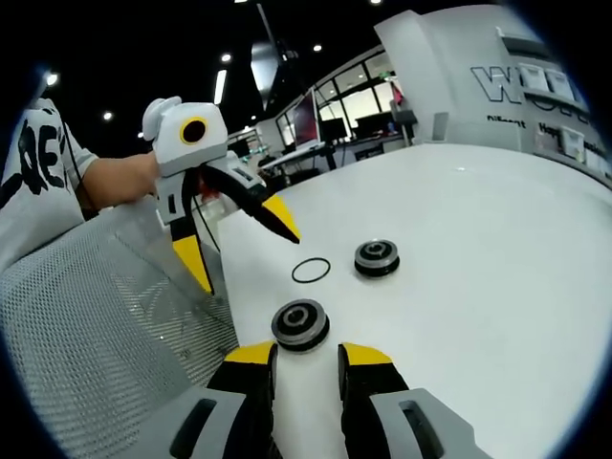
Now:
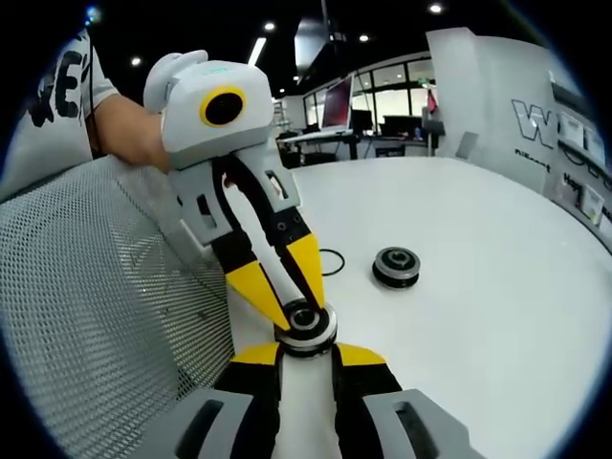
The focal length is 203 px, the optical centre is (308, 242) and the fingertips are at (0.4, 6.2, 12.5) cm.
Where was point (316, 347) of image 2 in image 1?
[308, 339]
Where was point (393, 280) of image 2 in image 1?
[375, 270]
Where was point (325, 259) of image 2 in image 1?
[313, 267]
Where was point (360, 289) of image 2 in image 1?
[346, 284]
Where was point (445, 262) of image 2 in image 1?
[425, 243]
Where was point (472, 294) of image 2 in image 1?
[457, 265]
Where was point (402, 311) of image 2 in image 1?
[386, 297]
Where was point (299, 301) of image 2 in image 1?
[292, 303]
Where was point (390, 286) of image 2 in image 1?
[373, 276]
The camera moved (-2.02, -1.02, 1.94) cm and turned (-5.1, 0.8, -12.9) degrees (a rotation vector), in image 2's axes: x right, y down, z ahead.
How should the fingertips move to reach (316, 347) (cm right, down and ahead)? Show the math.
Same point in image 1: (308, 339)
Lens distortion: too large to triangulate
Depth by eye: about 11.2 cm
Right of the camera: about 0.5 cm
Down from the camera: about 6.3 cm
Offset = (right, down, depth) - fingertips = (0.5, 6.3, 11.2) - (0.4, 6.2, 12.5) = (0.1, 0.1, -1.3) cm
Is that point where the fingertips would close? yes
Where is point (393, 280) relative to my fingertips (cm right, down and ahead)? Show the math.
Same point in image 1: (375, 270)
Lens distortion: too large to triangulate
Depth by eye: about 15.3 cm
Right of the camera: about 6.9 cm
Down from the camera: about 3.1 cm
Offset = (right, down, depth) - fingertips = (6.9, 3.1, 15.3) - (0.4, 6.2, 12.5) = (6.5, -3.1, 2.8) cm
Is that point where the fingertips would close? no
